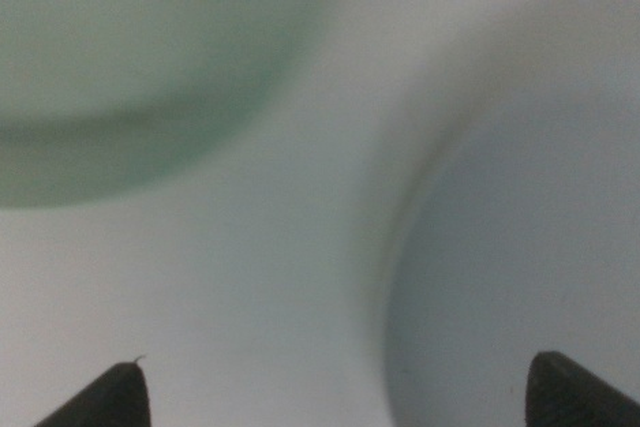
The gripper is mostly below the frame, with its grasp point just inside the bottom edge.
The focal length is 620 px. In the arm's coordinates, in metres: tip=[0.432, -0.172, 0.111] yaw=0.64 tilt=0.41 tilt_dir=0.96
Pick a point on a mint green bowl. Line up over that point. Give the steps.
Mint green bowl: pixel (71, 96)
Where the gripper would land: (217, 278)
Offset right in the picture ≈ -0.038 m
Offset up in the picture ≈ 0.061 m
Picture right, in the arm's axes = (cos(yaw), sin(yaw)) = (cos(0.64), sin(0.64)) = (0.802, 0.597)
Picture up, in the arm's axes = (-sin(yaw), cos(yaw)) = (-0.597, 0.802)
Move = offset right × picture right + offset up × picture up = -0.038 × (0.802, 0.597) + 0.061 × (-0.597, 0.802) = (-0.067, 0.026) m
Target = tip + move = (0.432, -0.172) + (-0.067, 0.026) = (0.365, -0.146) m
Length of the move = √((-0.067)² + 0.026²) = 0.072 m
Lined up before the move (within 0.02 m)? 0.072 ≥ 0.02, so no
